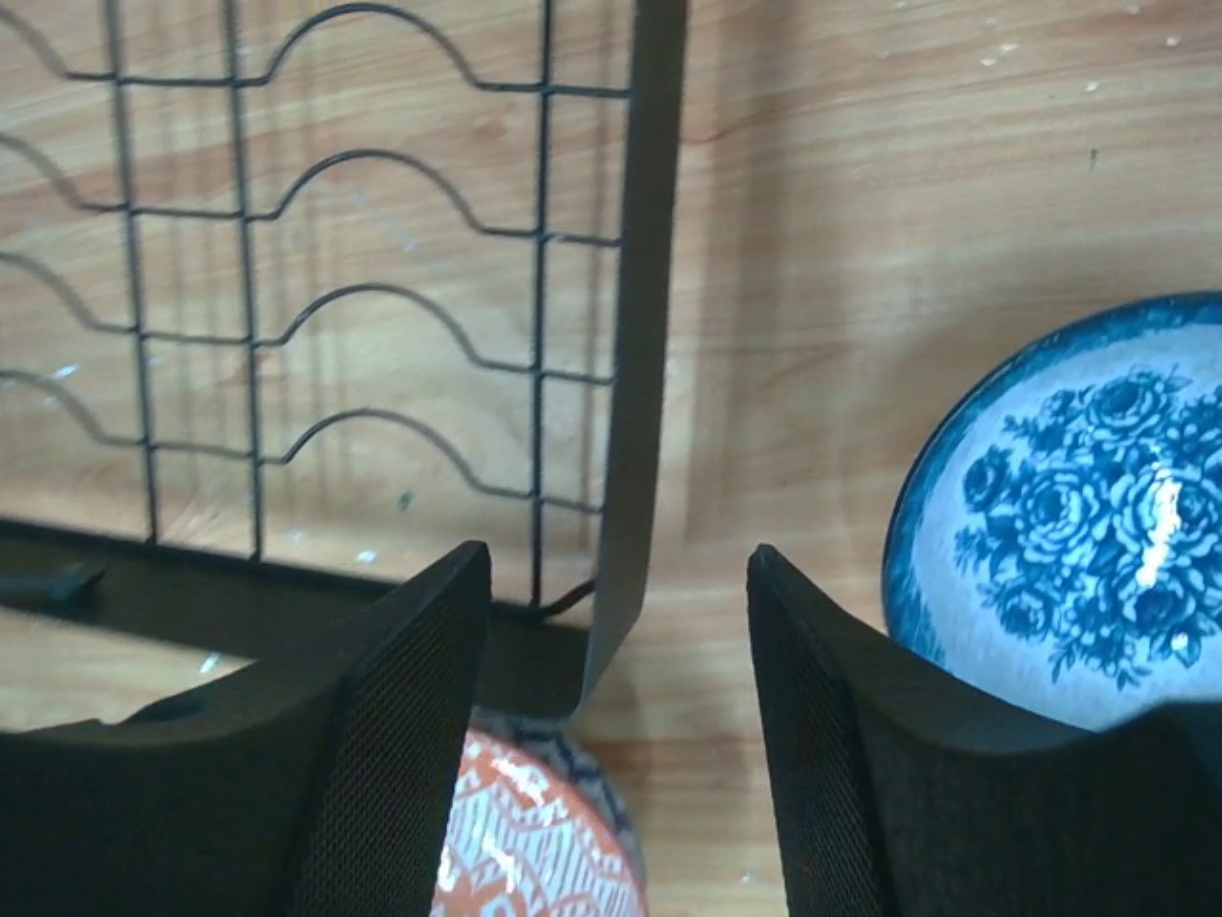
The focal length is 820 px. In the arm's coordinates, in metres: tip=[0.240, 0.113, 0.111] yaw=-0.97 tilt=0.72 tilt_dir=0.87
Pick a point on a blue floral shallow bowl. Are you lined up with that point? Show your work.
Blue floral shallow bowl: at (1177, 533)
Going straight down, the gripper lands at: (704, 462)
Error right in the image: about 0.123 m
Error up in the image: about -0.012 m
Image right, in the arm's axes = (cos(yaw), sin(yaw)) = (cos(-0.97), sin(-0.97)) = (0.565, -0.825)
Image up, in the arm's axes = (-sin(yaw), cos(yaw)) = (0.825, 0.565)
Move = error right * image right + error up * image up = 0.123 * (0.565, -0.825) + (-0.012) * (0.825, 0.565) = (0.060, -0.108) m
New position = tip + move = (0.240, 0.113) + (0.060, -0.108) = (0.300, 0.005) m
Distance to move = sqrt(0.060^2 + (-0.108)^2) = 0.124 m
Lined up (within 0.02 m)? 0.124 >= 0.02, so no
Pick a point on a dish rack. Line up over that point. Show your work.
Dish rack: at (159, 581)
Going straight down, the gripper lands at: (704, 462)
Error right in the image: about -0.148 m
Error up in the image: about -0.032 m
Image right, in the arm's axes = (cos(yaw), sin(yaw)) = (cos(-0.97), sin(-0.97)) = (0.565, -0.825)
Image up, in the arm's axes = (-sin(yaw), cos(yaw)) = (0.825, 0.565)
Move = error right * image right + error up * image up = -0.148 * (0.565, -0.825) + (-0.032) * (0.825, 0.565) = (-0.110, 0.104) m
New position = tip + move = (0.240, 0.113) + (-0.110, 0.104) = (0.130, 0.217) m
Distance to move = sqrt((-0.110)^2 + 0.104^2) = 0.151 m
Lined up already (within 0.02 m)? 0.151 >= 0.02, so no
